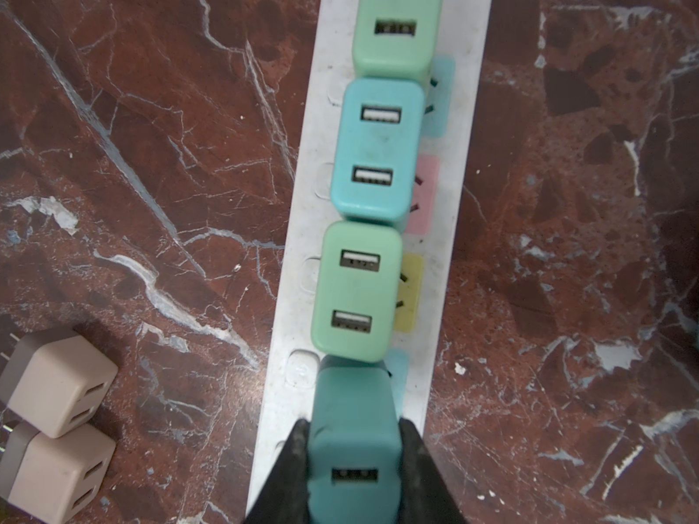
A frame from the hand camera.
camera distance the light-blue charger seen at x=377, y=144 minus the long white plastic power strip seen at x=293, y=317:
-0.050 meters
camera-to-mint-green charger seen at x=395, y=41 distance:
0.091 meters
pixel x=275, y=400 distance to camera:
0.142 meters
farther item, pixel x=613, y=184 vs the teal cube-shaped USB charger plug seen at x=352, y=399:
pixel x=613, y=184
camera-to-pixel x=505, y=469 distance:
0.158 meters
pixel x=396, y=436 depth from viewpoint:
0.079 meters
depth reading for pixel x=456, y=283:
0.162 meters
